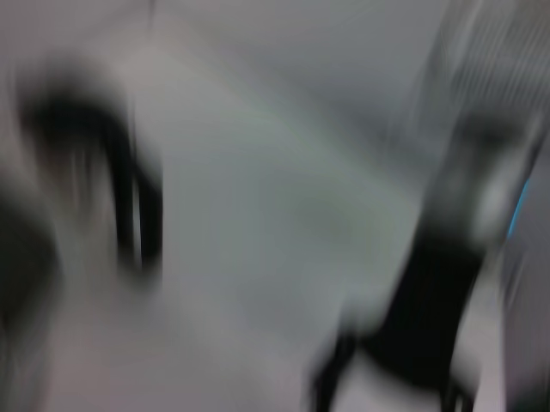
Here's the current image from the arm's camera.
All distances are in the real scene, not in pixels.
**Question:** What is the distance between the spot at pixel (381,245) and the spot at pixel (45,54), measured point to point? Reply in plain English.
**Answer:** That's roughly 43.6 centimetres.

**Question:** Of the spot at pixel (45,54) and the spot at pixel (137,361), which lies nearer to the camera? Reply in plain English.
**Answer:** The spot at pixel (137,361) is the nearer one.

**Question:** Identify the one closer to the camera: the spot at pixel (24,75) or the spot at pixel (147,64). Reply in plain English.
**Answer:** Going with the spot at pixel (24,75).

